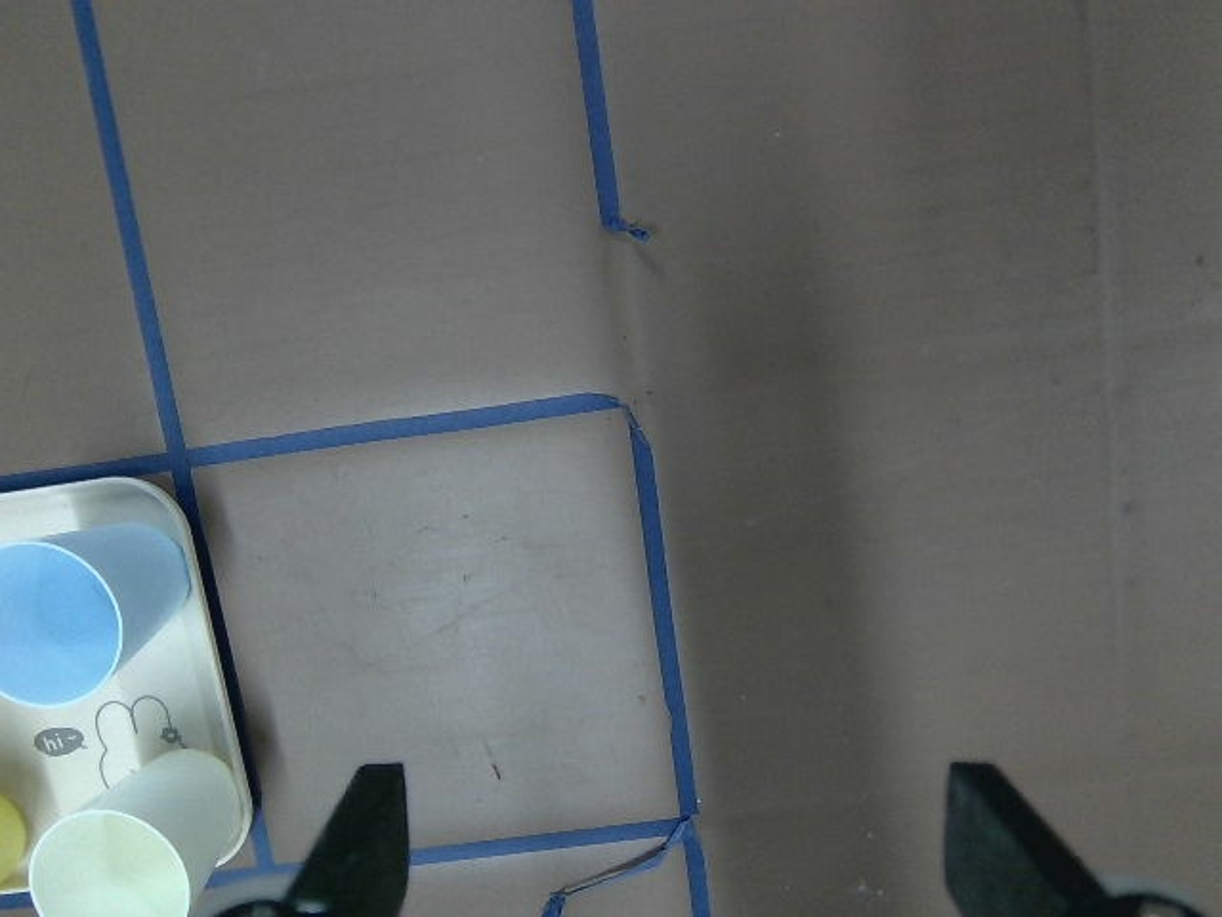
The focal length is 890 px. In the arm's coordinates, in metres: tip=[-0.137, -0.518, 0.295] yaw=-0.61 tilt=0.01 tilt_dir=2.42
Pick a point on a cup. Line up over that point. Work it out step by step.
Cup: pixel (79, 631)
Spot straight below the gripper: (651, 506)
Gap right in the image ≈ -0.293 m
Gap up in the image ≈ -0.054 m
Image right, in the arm's axes = (cos(yaw), sin(yaw)) = (cos(-0.61), sin(-0.61)) = (0.820, -0.573)
Image up, in the arm's axes = (-sin(yaw), cos(yaw)) = (0.573, 0.820)
Move = gap right * image right + gap up * image up = -0.293 * (0.820, -0.573) + (-0.054) * (0.573, 0.820) = (-0.271, 0.124) m
Target = tip + move = (-0.137, -0.518) + (-0.271, 0.124) = (-0.408, -0.394) m
Distance to move = sqrt((-0.271)^2 + 0.124^2) = 0.298 m
Lined up to begin with (within 0.02 m)? 0.298 >= 0.02, so no
